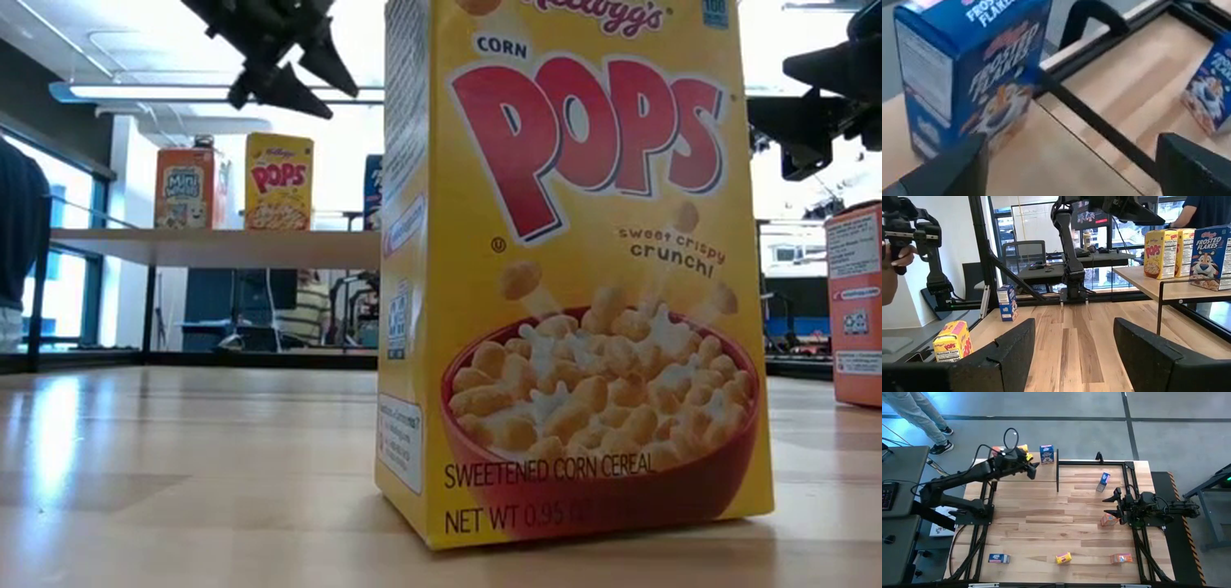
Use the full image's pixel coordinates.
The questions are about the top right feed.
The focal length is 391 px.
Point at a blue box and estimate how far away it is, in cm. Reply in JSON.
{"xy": [974, 61], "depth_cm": 17.7}
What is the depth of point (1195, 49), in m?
0.64
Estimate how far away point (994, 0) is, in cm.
18.6
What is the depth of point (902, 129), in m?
0.27
